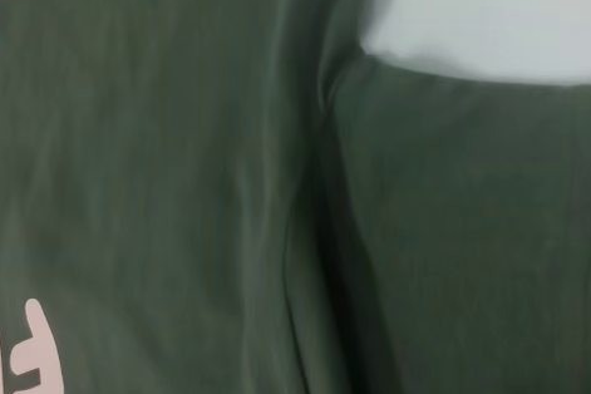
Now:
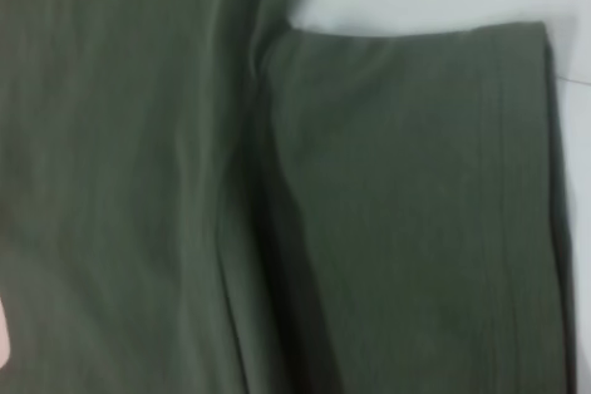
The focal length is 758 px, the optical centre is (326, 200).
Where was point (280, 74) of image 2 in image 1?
[349, 100]
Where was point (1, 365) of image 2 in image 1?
out of view
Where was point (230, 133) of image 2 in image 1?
[297, 163]
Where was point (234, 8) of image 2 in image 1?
[298, 32]
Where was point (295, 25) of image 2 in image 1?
[367, 51]
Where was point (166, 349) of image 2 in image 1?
[230, 392]
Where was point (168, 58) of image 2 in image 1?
[228, 86]
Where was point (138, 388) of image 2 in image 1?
out of view
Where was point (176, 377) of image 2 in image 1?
out of view
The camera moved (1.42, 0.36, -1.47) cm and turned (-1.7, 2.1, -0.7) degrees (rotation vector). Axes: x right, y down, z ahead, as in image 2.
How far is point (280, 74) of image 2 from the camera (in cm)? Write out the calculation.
Match in image 1: (349, 100)
Lens distortion: small
With the camera's turn undone = (349, 100) rotated by (1.7, -2.1, 0.7) degrees = (323, 77)
Parallax in x = 323 − 280 = 43 px
Pixels from centre = 323 − 326 = -3 px
Depth = (focal length × move right − pixels from centre × move ahead) ÷ parallax = (758 × 1.42 − (-3) × (-1.47)) ÷ 43 = (1076.36 − 4.41) ÷ 43 = 1071.95 ÷ 43 = 24.9 cm
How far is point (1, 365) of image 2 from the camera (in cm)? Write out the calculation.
Match in image 1: out of view, so can't triangulate
Depth ≈ 31.3 cm
